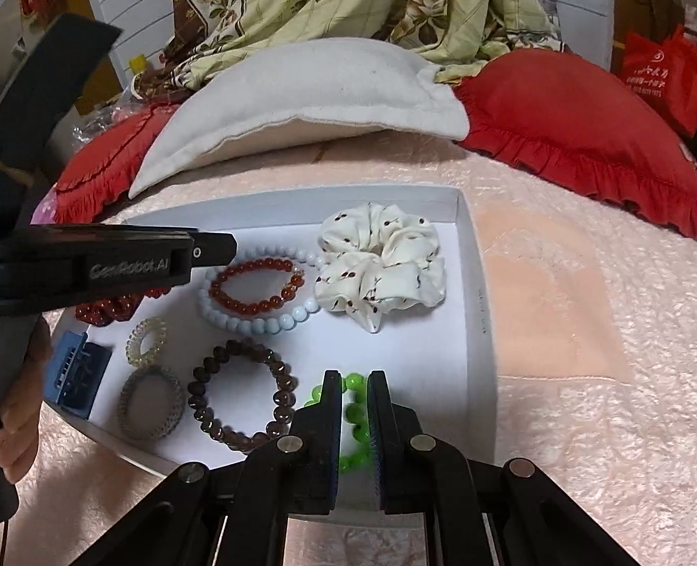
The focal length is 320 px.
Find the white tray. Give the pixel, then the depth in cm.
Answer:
(471, 264), 18.3 cm

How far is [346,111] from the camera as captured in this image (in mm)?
261

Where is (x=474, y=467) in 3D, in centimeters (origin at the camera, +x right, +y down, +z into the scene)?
(3.3, 4.8, 6.8)

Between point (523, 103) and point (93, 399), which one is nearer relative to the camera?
point (93, 399)

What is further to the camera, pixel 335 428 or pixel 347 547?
pixel 347 547

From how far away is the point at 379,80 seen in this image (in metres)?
0.256

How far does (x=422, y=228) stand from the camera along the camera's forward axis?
0.643 ft

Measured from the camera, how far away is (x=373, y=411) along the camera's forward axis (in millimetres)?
95

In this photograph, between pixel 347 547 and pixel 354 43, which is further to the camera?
pixel 354 43

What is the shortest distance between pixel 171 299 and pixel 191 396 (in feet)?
0.316

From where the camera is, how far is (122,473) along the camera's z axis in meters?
0.142

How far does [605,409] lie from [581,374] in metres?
0.027

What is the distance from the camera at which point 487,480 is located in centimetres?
6.4

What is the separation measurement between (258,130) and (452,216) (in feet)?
0.657

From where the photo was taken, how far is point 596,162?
22.9cm

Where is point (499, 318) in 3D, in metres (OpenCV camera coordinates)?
(0.090, 0.020, 0.176)

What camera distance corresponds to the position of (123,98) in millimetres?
678

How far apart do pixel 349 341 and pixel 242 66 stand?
0.372 m
